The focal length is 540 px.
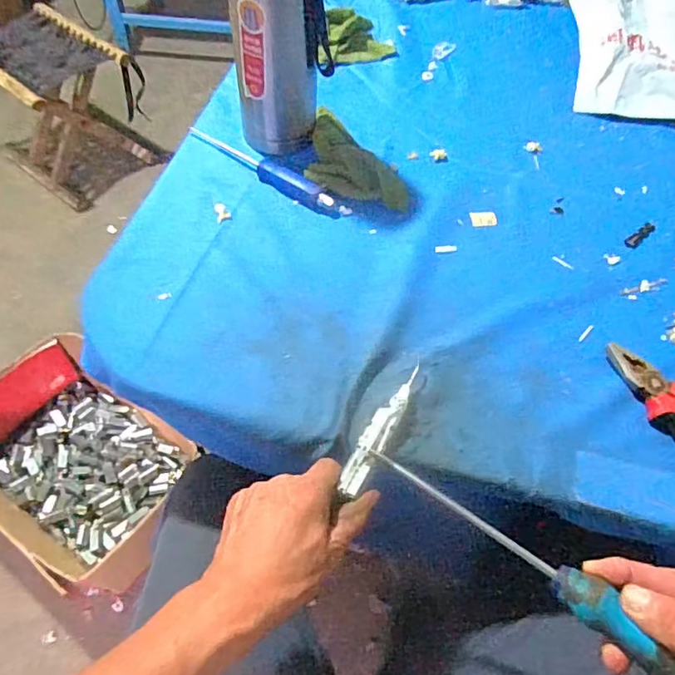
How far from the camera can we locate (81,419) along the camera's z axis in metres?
1.03

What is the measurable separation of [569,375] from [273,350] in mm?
246

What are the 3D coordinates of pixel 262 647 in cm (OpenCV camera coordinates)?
(-5.8, 23.9, 41.6)

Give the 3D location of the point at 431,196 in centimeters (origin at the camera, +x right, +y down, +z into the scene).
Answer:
(9.6, -14.4, 55.3)

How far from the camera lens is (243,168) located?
563mm

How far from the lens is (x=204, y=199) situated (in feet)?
1.77

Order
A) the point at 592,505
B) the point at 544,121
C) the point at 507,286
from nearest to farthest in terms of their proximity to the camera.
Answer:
the point at 592,505 < the point at 507,286 < the point at 544,121

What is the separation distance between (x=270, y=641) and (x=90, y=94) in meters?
1.35

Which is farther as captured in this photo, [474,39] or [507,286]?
[474,39]

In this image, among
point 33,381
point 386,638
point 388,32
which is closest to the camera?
point 386,638

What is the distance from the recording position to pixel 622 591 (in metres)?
0.31

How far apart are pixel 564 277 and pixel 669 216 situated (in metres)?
0.15

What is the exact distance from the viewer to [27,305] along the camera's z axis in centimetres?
127.2

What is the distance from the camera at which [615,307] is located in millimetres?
490

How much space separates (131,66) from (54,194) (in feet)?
1.22

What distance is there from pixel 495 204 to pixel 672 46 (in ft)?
1.33

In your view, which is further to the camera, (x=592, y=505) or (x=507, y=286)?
(x=507, y=286)

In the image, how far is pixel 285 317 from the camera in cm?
45.8

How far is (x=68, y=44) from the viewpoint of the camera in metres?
1.26

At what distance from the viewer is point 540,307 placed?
486mm

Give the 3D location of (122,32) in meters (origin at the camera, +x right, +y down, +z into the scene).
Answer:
(-0.653, -0.929, 1.641)

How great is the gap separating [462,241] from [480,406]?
17.9 cm

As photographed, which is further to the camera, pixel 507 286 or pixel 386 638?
pixel 507 286
